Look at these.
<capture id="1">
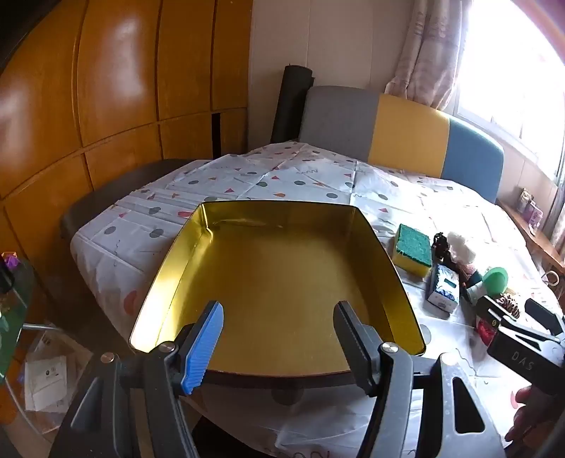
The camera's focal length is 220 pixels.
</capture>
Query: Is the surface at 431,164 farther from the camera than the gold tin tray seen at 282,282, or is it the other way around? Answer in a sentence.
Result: The more distant is the surface at 431,164.
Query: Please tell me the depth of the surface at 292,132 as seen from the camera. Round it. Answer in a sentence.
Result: I'd say 43 in.
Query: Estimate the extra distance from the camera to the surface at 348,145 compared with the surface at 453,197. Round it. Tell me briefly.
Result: 14 in farther.
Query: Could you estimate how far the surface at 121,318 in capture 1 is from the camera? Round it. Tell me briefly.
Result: Estimated at 9 in.
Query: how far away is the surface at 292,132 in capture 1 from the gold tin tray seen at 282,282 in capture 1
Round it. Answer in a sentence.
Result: I'd say 41 in.
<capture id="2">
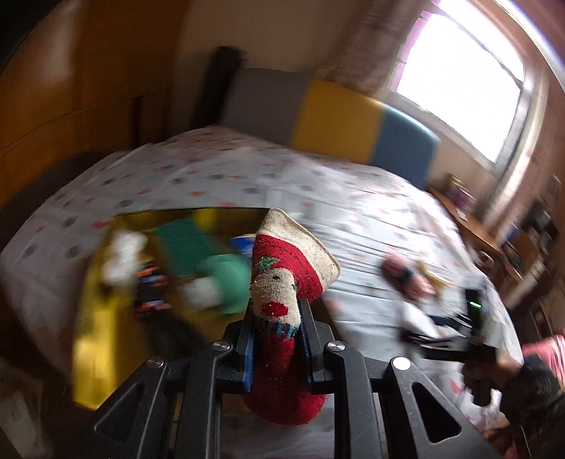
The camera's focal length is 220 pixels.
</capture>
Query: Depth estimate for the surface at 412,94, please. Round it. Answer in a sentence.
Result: It's 38 in away.
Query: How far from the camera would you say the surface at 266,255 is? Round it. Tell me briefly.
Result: Approximately 5 in.
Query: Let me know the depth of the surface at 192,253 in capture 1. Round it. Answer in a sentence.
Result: The depth is 13 in.
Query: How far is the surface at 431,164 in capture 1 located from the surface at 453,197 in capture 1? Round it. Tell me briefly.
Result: roughly 11 in
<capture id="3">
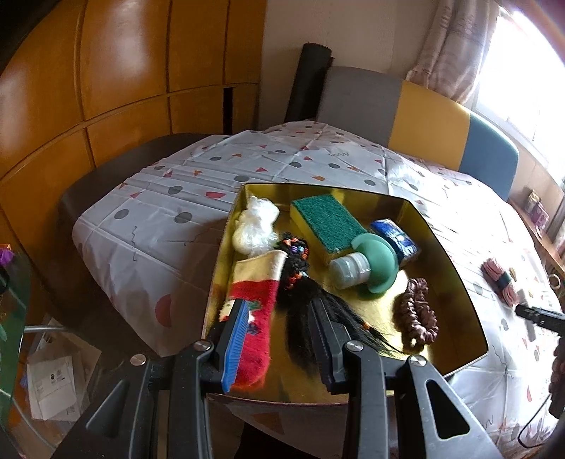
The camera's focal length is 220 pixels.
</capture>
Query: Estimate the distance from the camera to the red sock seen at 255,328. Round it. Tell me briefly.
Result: Looks like 7 in.
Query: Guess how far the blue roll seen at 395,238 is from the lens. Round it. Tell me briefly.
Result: Approximately 10 in.
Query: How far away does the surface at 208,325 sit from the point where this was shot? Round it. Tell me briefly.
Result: 6 in or so.
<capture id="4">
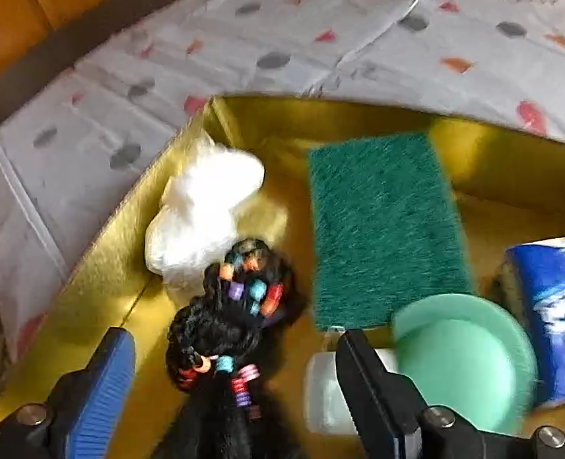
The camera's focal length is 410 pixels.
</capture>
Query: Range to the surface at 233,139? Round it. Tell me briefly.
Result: Maybe 10 in.
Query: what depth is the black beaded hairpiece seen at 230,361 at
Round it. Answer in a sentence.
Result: I'd say 7 in.
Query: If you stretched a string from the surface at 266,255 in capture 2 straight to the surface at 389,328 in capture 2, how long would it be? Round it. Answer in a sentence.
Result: The distance is about 11 in.
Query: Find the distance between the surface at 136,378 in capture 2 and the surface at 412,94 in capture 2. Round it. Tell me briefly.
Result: Approximately 67 in.
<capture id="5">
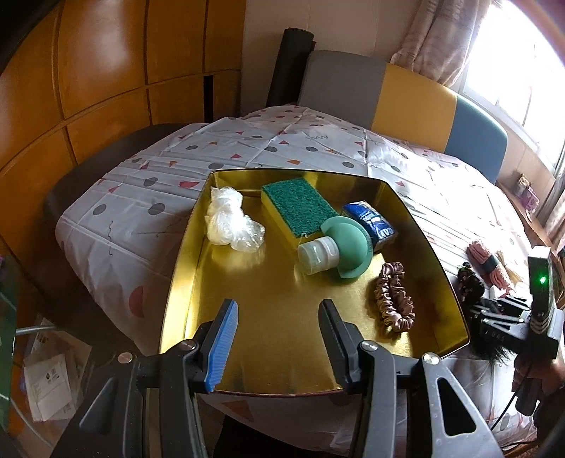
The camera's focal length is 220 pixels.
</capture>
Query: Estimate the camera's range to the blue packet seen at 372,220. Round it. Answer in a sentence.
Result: It's about 11 in away.
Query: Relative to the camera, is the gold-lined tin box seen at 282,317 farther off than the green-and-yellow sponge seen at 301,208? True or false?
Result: false
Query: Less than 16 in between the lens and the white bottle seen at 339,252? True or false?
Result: true
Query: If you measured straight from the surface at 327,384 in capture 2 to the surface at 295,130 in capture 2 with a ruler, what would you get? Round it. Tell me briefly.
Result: About 41 in.
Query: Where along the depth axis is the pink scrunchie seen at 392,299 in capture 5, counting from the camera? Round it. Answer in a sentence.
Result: I'd say 9 in.
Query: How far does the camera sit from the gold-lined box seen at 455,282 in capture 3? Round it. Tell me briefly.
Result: Maybe 8 in.
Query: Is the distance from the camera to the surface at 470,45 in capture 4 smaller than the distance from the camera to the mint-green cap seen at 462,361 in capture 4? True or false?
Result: false
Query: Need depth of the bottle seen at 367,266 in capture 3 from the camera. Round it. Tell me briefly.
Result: 9 in.
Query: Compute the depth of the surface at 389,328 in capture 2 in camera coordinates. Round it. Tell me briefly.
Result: About 12 in.
